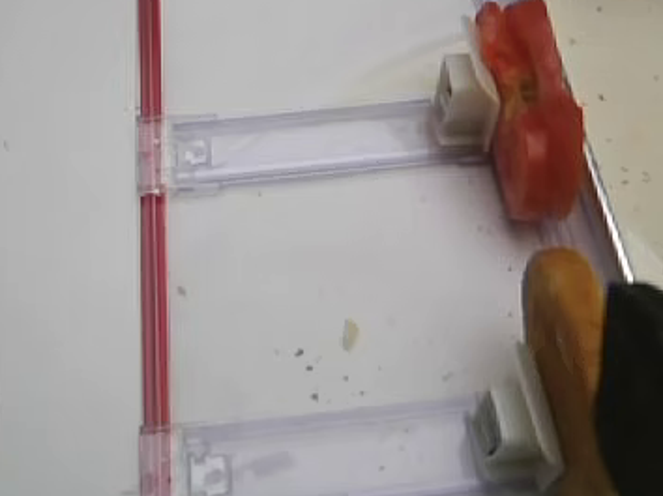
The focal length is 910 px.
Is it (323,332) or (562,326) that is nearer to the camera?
(562,326)

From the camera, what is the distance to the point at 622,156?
406 millimetres

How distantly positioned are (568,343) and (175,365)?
155 millimetres

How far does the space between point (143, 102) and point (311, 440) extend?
172mm

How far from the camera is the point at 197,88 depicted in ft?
1.384

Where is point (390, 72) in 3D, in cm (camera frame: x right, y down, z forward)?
(2.8, -8.3, 42.7)

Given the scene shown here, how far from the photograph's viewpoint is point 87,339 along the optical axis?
0.369m

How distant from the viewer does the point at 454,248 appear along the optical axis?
0.388 meters

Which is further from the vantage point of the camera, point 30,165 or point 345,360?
point 30,165

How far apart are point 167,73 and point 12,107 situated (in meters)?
0.073

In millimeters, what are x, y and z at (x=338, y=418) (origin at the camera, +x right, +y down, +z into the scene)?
(2, 64, 357)

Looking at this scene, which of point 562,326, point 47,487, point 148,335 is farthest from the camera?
point 148,335

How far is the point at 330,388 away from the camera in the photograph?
36.2 centimetres

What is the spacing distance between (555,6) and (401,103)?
9.6cm

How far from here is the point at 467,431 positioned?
0.356 metres

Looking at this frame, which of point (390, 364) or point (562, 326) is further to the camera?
point (390, 364)

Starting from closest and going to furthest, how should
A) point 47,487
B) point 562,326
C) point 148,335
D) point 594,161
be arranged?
point 562,326 → point 47,487 → point 148,335 → point 594,161

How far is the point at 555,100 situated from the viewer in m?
0.345

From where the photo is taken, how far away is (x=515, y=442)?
0.312 meters

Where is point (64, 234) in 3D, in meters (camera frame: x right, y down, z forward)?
(-0.114, -0.005, 0.389)

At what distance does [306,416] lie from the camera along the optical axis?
358 mm

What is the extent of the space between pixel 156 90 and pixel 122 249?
82 mm

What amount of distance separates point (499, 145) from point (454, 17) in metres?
0.096
